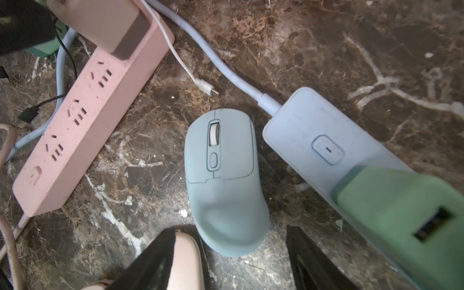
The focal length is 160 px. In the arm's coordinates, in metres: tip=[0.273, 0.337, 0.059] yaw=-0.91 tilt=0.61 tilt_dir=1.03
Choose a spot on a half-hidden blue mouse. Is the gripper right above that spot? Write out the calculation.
Half-hidden blue mouse: pixel (228, 202)
Where the gripper would land: (235, 230)
Offset right in the picture ~ -0.006 m
Offset up in the picture ~ 0.016 m
Picture right, in the arm's axes = (cos(yaw), sin(yaw)) = (cos(-0.91), sin(-0.91)) = (0.614, -0.790)
Picture up, in the arm's axes = (-sin(yaw), cos(yaw)) = (0.790, 0.614)
Move = offset right * picture right + offset up * picture up = -0.006 * (0.614, -0.790) + 0.016 * (0.790, 0.614) = (0.009, 0.015) m
New position = tip + move = (0.273, 0.337) + (0.009, 0.015) = (0.282, 0.352) m
Distance to move = sqrt(0.009**2 + 0.015**2) = 0.017 m
Lined up (within 0.02 m)? 0.017 < 0.02, so yes
